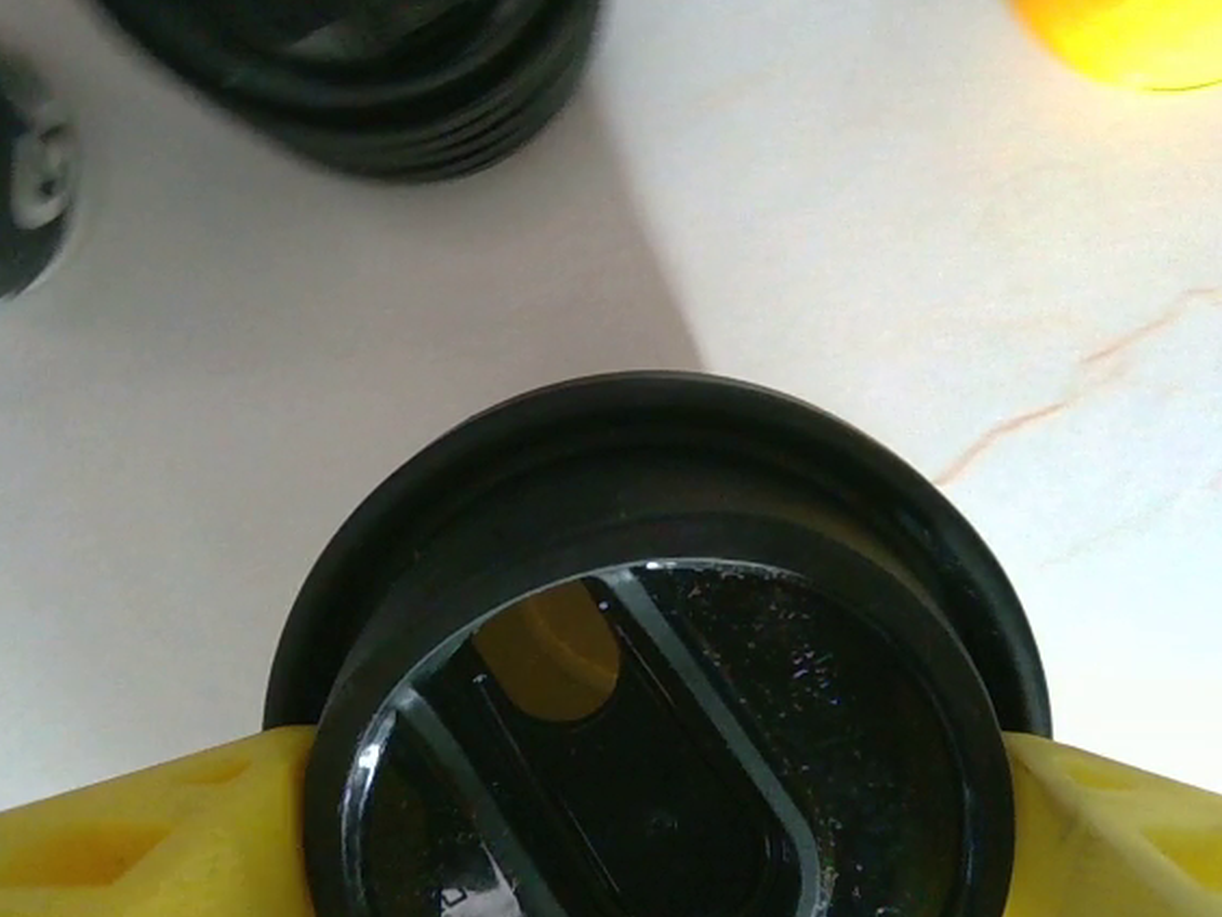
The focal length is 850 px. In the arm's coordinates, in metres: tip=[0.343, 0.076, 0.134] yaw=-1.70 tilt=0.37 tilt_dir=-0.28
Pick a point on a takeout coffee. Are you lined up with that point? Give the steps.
Takeout coffee: pixel (662, 604)
Spot straight below the gripper: (659, 775)
Error right in the image: about 0.000 m
Error up in the image: about 0.022 m
Image right, in the arm's axes = (cos(yaw), sin(yaw)) = (cos(-1.70), sin(-1.70)) = (-0.129, -0.992)
Image up, in the arm's axes = (-sin(yaw), cos(yaw)) = (0.992, -0.129)
Move = error right * image right + error up * image up = 0.000 * (-0.129, -0.992) + 0.022 * (0.992, -0.129) = (0.022, -0.003) m
New position = tip + move = (0.343, 0.076) + (0.022, -0.003) = (0.365, 0.073) m
Length of the move = sqrt(0.022^2 + (-0.003)^2) = 0.022 m
Lined up (within 0.02 m)? 0.022 >= 0.02, so no
